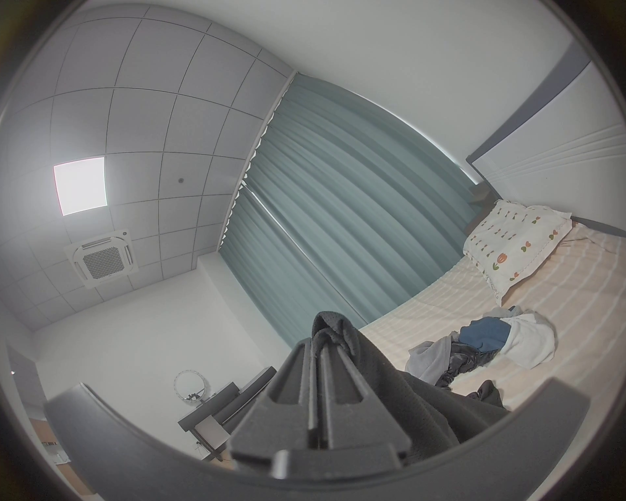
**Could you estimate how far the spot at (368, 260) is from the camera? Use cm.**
166.3 centimetres

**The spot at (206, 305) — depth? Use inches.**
109.7 inches

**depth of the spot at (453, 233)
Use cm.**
118.3 centimetres

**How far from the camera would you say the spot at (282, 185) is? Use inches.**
78.6 inches

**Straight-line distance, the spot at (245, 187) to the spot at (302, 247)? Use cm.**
131.5 centimetres

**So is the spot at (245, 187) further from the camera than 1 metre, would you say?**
yes

